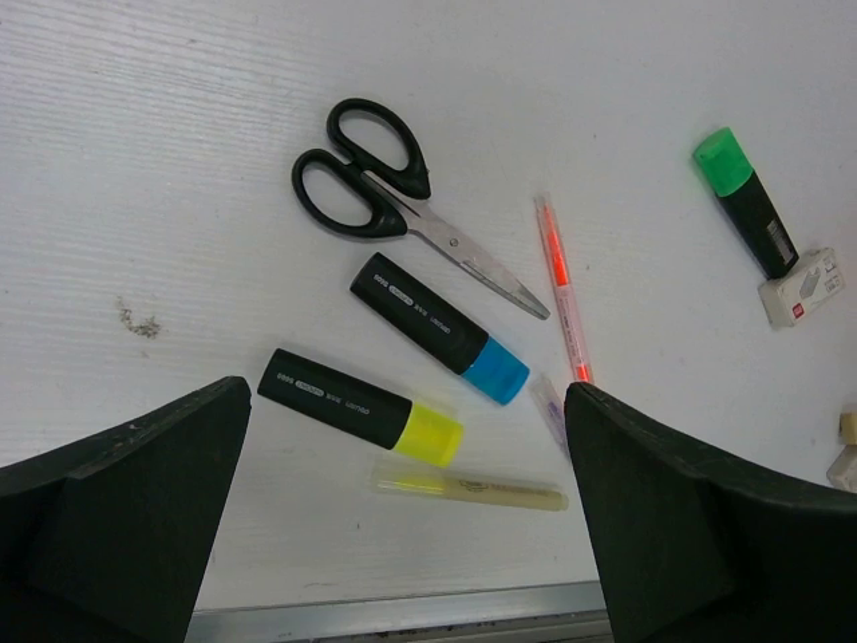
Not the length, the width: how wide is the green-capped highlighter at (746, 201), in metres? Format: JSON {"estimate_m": 0.027}
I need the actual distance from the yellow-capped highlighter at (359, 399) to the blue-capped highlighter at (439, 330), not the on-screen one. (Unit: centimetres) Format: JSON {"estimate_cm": 5.3}
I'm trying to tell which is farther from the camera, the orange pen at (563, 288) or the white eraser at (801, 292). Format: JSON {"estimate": "white eraser"}
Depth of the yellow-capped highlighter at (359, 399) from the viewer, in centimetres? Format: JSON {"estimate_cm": 25.5}
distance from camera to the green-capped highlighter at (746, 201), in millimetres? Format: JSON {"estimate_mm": 317}
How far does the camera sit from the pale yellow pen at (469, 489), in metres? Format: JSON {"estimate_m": 0.287}
